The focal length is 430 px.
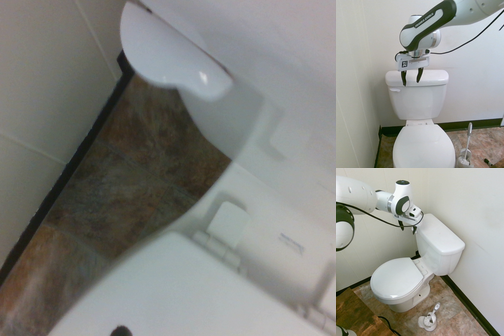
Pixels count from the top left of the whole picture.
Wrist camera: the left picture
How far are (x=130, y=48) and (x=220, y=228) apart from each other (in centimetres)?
29.0

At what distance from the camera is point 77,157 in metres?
0.78

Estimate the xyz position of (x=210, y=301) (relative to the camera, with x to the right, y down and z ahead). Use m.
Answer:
(0.040, 0.130, 0.427)

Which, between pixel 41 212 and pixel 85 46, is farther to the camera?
pixel 41 212

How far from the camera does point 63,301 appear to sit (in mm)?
802

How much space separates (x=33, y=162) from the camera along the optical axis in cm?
62.5

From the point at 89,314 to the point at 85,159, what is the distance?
1.392 feet

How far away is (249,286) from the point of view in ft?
1.41

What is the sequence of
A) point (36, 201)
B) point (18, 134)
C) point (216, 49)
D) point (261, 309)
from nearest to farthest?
1. point (216, 49)
2. point (261, 309)
3. point (18, 134)
4. point (36, 201)

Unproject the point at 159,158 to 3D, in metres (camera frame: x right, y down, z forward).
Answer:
(-0.016, -0.019, 0.834)

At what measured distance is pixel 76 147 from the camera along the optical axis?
0.75 m

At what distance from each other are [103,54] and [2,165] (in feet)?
0.74

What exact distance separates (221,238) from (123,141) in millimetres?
398

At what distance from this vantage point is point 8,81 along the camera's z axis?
467 mm

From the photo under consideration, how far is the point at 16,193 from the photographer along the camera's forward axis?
62.8 centimetres

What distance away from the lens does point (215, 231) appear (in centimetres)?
49.0

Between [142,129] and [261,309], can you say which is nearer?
[261,309]
